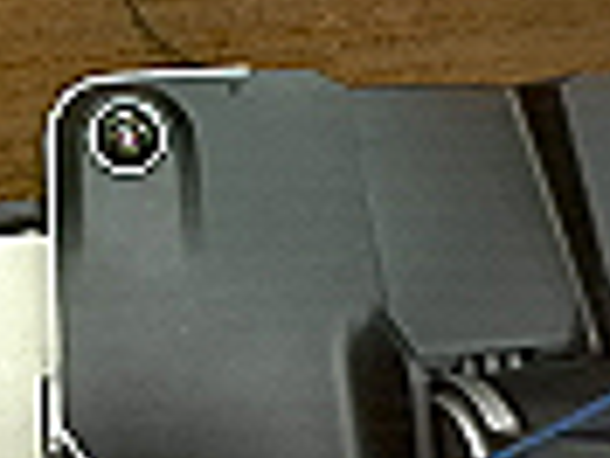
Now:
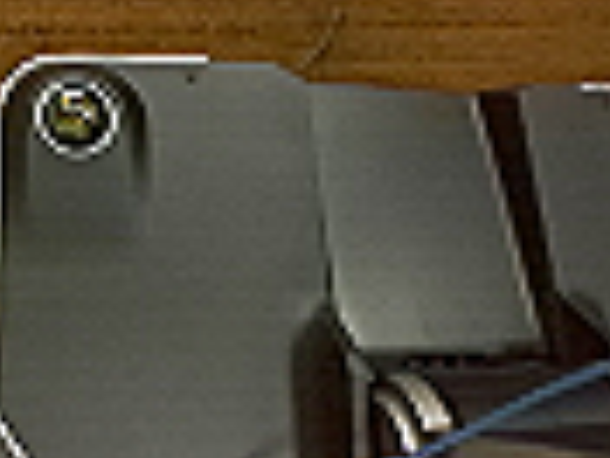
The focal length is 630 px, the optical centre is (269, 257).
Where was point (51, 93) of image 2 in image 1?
[102, 114]
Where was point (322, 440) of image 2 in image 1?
[384, 447]
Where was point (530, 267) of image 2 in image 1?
[580, 261]
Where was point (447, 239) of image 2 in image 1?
[495, 237]
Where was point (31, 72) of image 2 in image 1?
[81, 93]
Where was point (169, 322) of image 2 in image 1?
[227, 336]
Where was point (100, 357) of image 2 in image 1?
[162, 374]
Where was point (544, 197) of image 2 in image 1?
[592, 190]
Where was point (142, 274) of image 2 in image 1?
[197, 289]
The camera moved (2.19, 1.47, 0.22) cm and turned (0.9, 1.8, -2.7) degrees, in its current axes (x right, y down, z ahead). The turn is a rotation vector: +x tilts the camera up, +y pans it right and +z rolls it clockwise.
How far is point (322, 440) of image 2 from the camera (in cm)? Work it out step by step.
Same point in image 1: (384, 447)
Lens distortion: small
Without the rotation = (384, 447) rotated by (-0.9, -1.8, 2.7) degrees = (355, 462)
Disparity in x = 355 - 322 = 33 px
Pixels from centre = 355 - 269 = 86 px
Depth = (focal length * move right - pixels from centre * move ahead) / disparity = (630 * 2.19 - 86 * 0.22) / 33 = (1379.7 - 18.92) / 33 = 1360.78 / 33 = 41.2 cm
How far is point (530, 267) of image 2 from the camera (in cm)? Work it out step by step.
Same point in image 1: (580, 261)
Lens distortion: small
Without the rotation = (580, 261) rotated by (-0.9, -1.8, 2.7) degrees = (555, 285)
Disparity in x = 555 - 530 = 25 px
Pixels from centre = 555 - 269 = 286 px
Depth = (focal length * move right - pixels from centre * move ahead) / disparity = (630 * 2.19 - 286 * 0.22) / 25 = (1379.7 - 62.92) / 25 = 1316.78 / 25 = 52.7 cm
